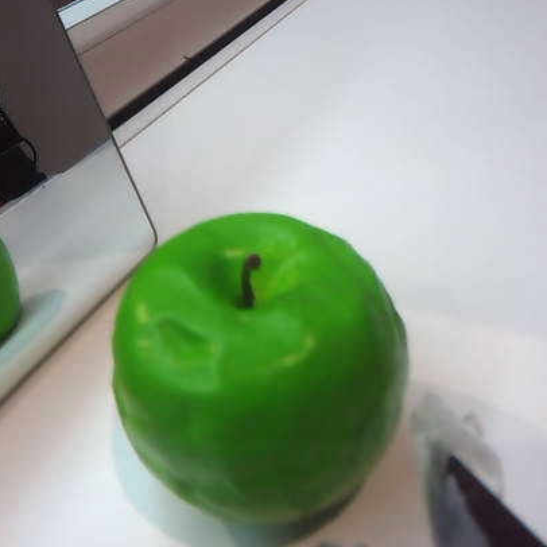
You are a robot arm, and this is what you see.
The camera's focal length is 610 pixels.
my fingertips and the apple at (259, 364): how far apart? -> Close to 4.2 cm.
